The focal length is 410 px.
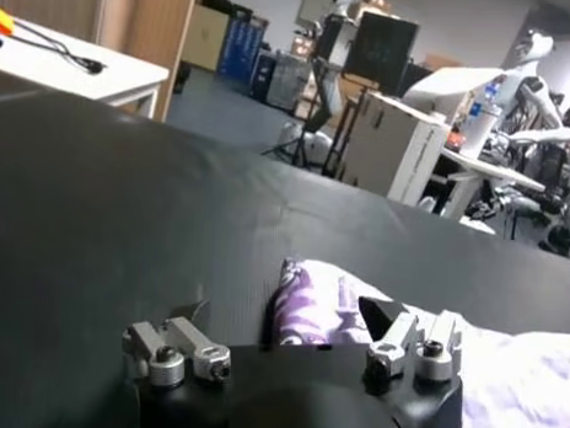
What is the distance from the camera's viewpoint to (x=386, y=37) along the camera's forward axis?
6.823 ft

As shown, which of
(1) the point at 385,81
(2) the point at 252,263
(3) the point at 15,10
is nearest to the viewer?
(2) the point at 252,263

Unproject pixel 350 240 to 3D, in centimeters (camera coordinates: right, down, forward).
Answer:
(7.0, 2.8, 43.9)

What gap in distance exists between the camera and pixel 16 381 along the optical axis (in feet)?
0.57

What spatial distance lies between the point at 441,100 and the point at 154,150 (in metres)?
2.36

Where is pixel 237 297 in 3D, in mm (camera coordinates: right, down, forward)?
(-34, 58, 282)

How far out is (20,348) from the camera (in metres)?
0.19

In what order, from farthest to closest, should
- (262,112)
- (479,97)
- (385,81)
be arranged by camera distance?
(262,112) → (385,81) → (479,97)

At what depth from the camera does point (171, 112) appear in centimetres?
396.8

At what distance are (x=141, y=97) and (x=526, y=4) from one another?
21.596 feet

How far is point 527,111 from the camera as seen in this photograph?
2.69 m

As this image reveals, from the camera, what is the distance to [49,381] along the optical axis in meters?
0.18

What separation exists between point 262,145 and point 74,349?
386.4 centimetres

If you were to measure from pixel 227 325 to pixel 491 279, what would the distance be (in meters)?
0.35

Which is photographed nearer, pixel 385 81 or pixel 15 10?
pixel 15 10

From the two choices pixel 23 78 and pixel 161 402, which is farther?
pixel 23 78

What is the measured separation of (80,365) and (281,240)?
22.0cm

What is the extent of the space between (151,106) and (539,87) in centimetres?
246.0

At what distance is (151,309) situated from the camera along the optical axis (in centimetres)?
24.4

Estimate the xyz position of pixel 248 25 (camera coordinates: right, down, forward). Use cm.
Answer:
(-60.7, -311.8, 661.5)

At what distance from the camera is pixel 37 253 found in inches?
9.91

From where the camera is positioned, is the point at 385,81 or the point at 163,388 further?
the point at 385,81

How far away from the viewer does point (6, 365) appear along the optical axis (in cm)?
17.9
